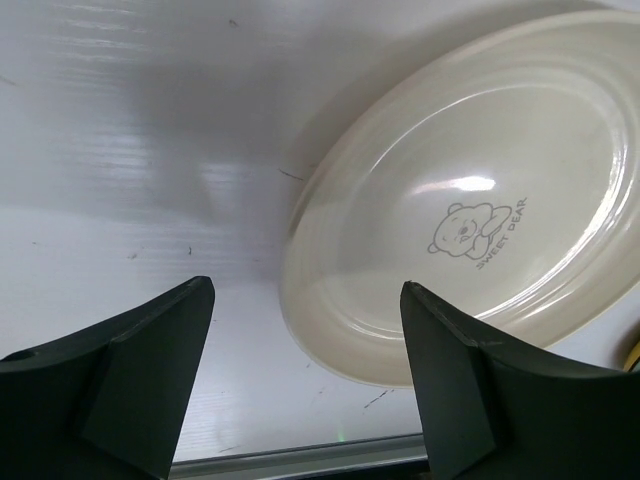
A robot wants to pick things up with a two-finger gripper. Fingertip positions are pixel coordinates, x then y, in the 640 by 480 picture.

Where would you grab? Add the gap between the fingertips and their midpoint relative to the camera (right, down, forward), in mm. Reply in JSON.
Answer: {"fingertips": [[305, 358], [343, 333]], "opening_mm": 28, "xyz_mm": [2, 59, 226]}

